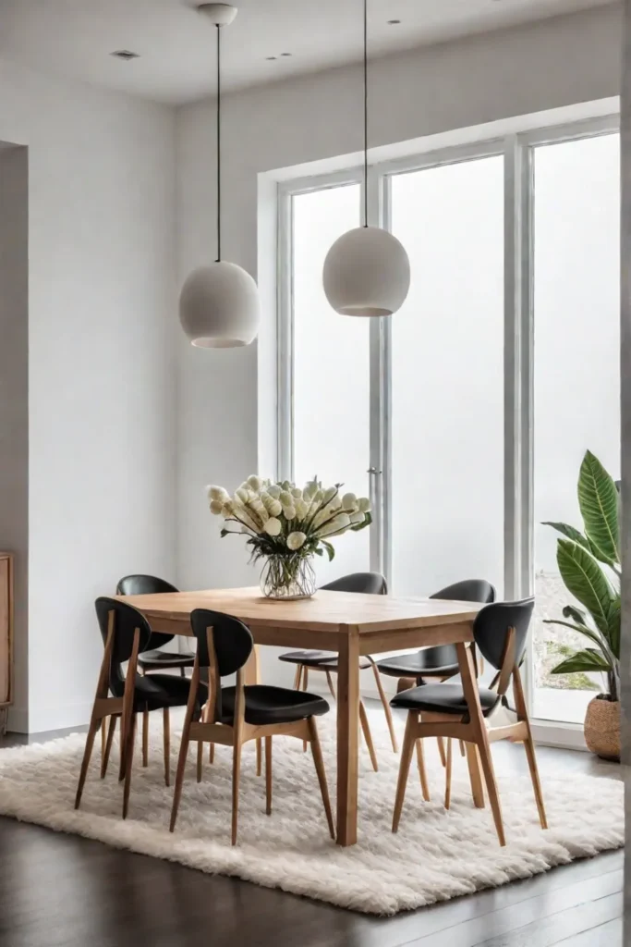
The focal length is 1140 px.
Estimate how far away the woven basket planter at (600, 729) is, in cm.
501.6
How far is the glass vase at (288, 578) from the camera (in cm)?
459.8
